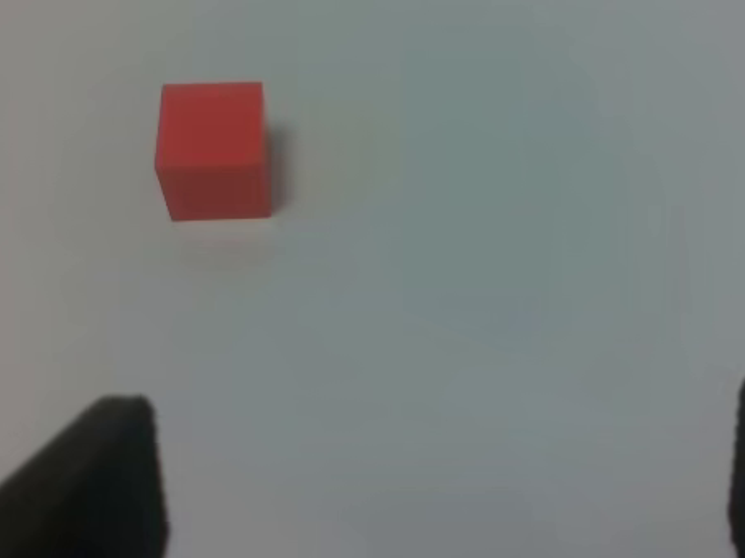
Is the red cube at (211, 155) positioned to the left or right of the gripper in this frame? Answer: The answer is left.
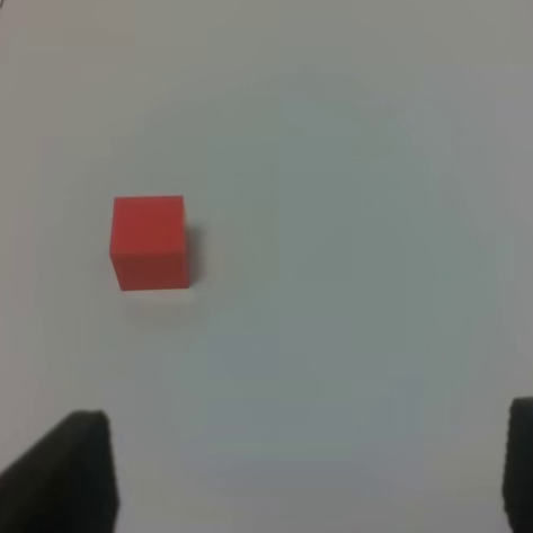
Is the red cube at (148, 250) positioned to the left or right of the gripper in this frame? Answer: The answer is left.
